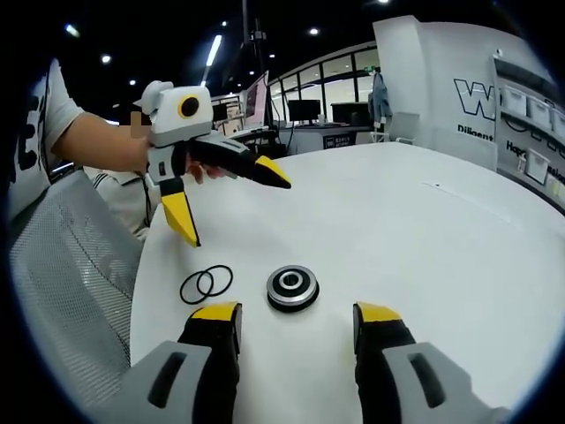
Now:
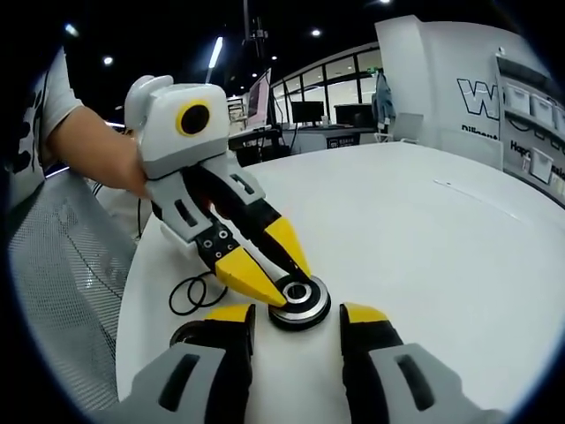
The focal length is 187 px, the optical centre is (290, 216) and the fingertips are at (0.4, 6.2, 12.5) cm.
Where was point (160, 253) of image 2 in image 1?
[169, 247]
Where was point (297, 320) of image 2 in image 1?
[291, 302]
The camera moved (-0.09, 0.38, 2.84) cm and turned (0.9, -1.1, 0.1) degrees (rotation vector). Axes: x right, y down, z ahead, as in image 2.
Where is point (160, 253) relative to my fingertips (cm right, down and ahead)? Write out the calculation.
Match in image 1: (169, 247)
Lens distortion: too large to triangulate
Depth by eye ≈ 20.7 cm
Right of the camera ≈ -17.8 cm
Down from the camera ≈ 5.1 cm
Offset = (right, down, depth) − fingertips = (-17.8, 5.1, 20.7) − (0.4, 6.2, 12.5) = (-18.2, -1.1, 8.2) cm
Between the fingers? no
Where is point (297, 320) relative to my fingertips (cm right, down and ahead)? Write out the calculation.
Match in image 1: (291, 302)
Lens distortion: too large to triangulate
Depth by eye ≈ 10.5 cm
Right of the camera ≈ 0.5 cm
Down from the camera ≈ 6.5 cm
Offset = (right, down, depth) − fingertips = (0.5, 6.5, 10.5) − (0.4, 6.2, 12.5) = (0.1, 0.3, -2.0) cm
Between the fingers? yes
